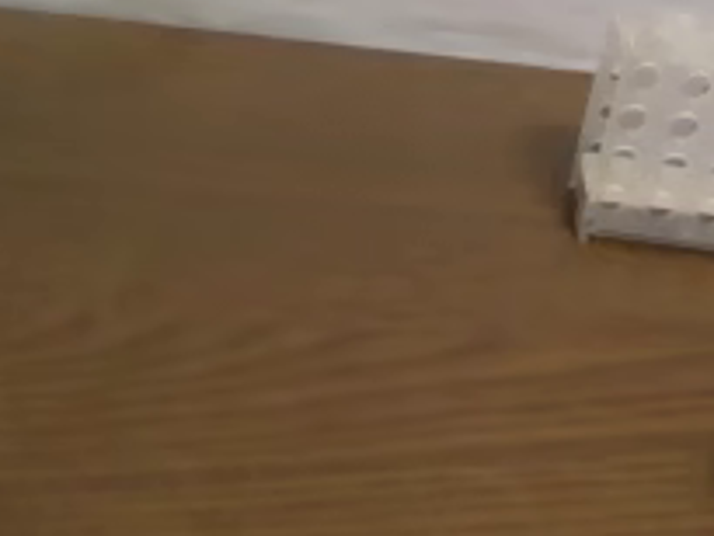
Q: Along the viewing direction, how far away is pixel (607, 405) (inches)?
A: ~15.9 inches.
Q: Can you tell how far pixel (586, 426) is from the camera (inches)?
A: ~15.4 inches.
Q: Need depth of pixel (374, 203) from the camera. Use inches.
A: ~19.7 inches.
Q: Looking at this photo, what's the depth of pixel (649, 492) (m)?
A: ~0.367 metres.
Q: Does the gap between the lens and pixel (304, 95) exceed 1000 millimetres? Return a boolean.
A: False
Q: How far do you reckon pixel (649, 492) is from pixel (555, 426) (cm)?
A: ~4.0 centimetres.
